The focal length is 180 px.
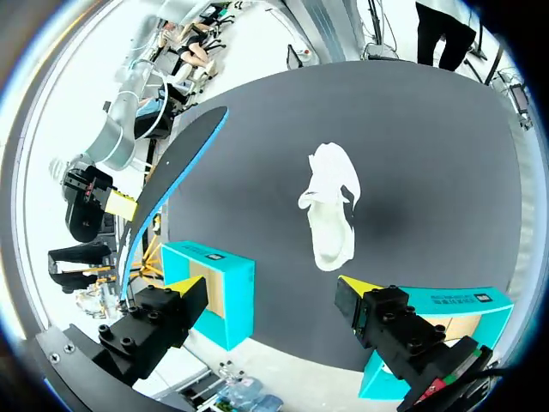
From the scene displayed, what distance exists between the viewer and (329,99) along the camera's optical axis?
43.4 cm

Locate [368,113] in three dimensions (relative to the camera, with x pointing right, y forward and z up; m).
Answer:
(0.254, 0.383, 0.257)

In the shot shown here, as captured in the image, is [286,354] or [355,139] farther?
[286,354]

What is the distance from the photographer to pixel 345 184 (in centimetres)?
36.7

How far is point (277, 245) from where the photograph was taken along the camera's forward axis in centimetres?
51.3

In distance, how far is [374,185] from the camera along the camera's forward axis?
38.4 centimetres

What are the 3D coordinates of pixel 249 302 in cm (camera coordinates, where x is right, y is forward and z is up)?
(-7.7, 53.1, -29.8)

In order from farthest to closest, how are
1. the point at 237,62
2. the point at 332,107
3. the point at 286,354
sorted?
the point at 237,62, the point at 286,354, the point at 332,107

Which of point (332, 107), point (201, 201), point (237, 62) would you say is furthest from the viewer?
point (237, 62)

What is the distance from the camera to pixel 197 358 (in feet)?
6.75

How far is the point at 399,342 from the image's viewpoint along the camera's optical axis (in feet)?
0.12

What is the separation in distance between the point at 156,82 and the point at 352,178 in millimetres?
3155

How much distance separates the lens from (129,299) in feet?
7.00

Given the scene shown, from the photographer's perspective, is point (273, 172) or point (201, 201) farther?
point (201, 201)

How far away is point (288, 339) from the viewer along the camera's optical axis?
0.48 meters

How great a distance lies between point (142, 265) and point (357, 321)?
103.74 inches

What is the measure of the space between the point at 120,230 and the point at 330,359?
122.00 inches

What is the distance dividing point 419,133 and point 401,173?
0.13m

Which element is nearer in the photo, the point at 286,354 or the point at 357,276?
the point at 357,276

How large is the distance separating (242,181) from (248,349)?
6.241ft

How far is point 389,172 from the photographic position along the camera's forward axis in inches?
14.39

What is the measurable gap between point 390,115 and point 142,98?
291.9 centimetres

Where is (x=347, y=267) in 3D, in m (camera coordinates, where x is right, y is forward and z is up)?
(0.188, 0.412, -0.143)
